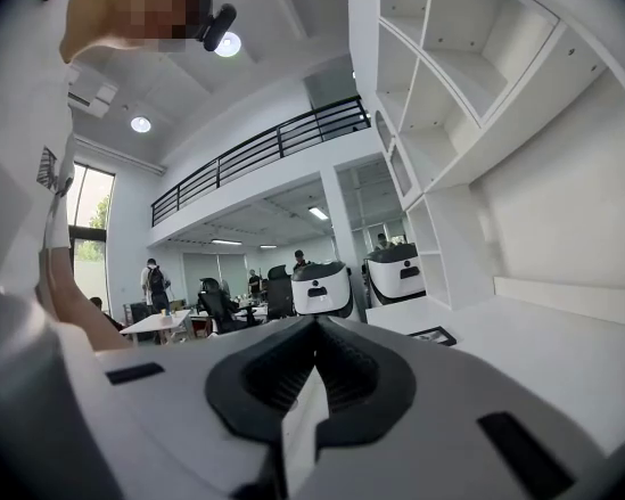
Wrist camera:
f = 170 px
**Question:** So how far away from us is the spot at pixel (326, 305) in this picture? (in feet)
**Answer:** 4.6 ft.

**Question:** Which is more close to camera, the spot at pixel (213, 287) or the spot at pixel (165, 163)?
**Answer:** The spot at pixel (213, 287).

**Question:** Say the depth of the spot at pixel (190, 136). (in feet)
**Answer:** 10.9 ft.

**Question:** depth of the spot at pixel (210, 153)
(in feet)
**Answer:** 10.5 ft.

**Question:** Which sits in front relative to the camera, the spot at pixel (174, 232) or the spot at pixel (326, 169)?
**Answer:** The spot at pixel (326, 169).

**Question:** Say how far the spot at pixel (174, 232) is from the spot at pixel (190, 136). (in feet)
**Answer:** 8.3 ft.

